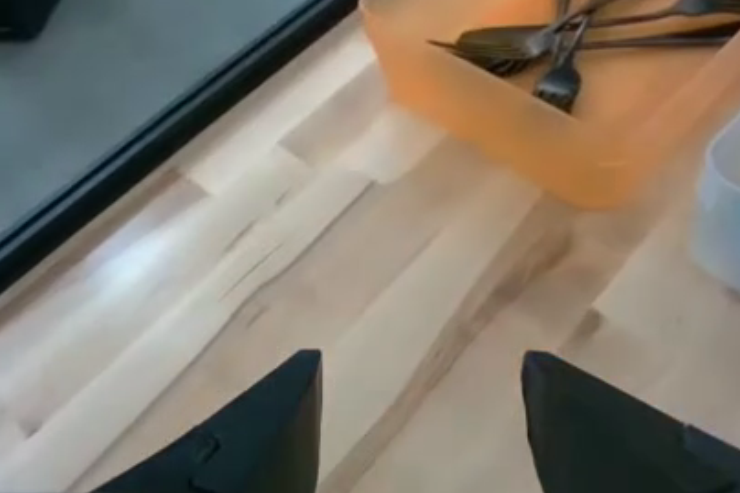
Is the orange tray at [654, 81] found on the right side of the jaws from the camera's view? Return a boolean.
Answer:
true
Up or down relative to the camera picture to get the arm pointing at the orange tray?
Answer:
up
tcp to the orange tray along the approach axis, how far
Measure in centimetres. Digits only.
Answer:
28.4
